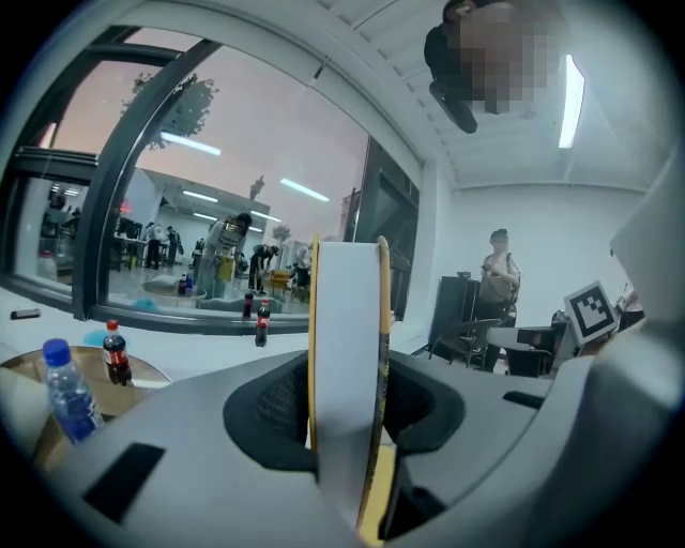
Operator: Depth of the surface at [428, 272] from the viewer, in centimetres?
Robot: 183 centimetres
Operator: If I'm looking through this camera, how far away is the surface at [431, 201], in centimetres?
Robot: 189 centimetres
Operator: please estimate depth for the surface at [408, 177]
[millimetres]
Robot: 1737 millimetres
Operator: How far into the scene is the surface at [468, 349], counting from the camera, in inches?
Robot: 44 inches
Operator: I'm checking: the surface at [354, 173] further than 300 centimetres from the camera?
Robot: No
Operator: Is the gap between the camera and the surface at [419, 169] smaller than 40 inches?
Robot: No
